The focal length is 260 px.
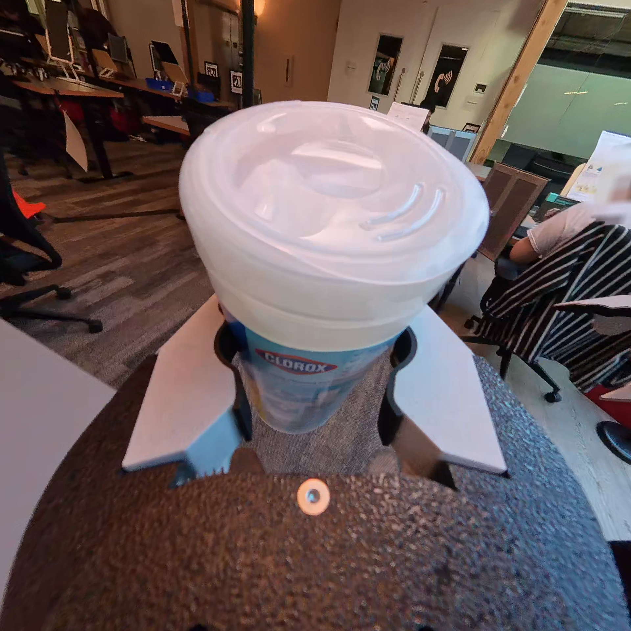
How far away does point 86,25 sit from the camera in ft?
12.651

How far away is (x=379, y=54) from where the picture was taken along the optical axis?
4.851 m

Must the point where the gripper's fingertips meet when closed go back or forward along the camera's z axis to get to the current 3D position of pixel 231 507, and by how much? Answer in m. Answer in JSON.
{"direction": "back", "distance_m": 0.104}

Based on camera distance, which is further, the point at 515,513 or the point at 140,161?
the point at 140,161

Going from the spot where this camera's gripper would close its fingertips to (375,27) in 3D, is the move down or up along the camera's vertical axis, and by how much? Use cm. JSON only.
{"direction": "up", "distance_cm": 506.9}

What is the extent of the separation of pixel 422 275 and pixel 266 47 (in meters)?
7.106

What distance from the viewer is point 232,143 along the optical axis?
7.5cm

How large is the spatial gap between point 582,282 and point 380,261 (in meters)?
1.404

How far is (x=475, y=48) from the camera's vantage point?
4343mm

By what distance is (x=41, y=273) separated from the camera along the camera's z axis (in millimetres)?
1735

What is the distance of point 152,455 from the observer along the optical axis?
0.198ft

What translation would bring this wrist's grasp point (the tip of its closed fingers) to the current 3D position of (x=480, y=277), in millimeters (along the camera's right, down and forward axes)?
(1654, -362, 2493)

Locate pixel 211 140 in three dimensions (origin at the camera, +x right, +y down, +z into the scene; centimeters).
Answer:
(-2.9, -4.9, 7.4)

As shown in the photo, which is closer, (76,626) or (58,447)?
(76,626)

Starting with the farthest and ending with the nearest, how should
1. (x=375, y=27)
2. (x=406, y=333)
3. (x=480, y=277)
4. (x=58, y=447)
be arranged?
1. (x=375, y=27)
2. (x=480, y=277)
3. (x=58, y=447)
4. (x=406, y=333)

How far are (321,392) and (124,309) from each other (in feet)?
6.272

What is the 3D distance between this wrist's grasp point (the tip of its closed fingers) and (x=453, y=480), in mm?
112

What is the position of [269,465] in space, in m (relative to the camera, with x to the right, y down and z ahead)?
(-0.189, 0.625, 1.101)

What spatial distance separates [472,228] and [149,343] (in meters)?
1.702

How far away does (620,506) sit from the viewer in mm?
1192

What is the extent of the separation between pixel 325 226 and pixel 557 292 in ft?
4.610

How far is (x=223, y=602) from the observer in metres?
0.039

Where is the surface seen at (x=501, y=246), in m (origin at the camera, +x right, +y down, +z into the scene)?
(0.732, -0.273, 1.044)

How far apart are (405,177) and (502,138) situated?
19.452 ft

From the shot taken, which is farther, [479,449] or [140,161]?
[140,161]

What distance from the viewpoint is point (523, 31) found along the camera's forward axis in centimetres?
405.2

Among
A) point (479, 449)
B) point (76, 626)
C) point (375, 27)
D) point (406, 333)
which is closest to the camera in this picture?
point (76, 626)
